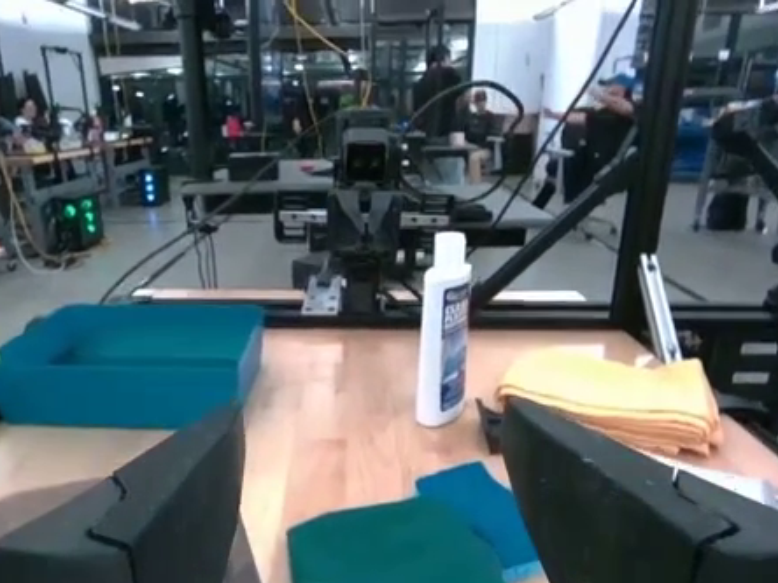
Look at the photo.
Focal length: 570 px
The off-center distance of the green cloth at pixel (x=402, y=561) from the gripper centerline is 4 cm to the right.
Relative to the gripper, the bottle at pixel (x=444, y=333) is on the right.
The bottle at pixel (x=444, y=333) lies ahead of the gripper tips, along the gripper axis, by 38 cm.
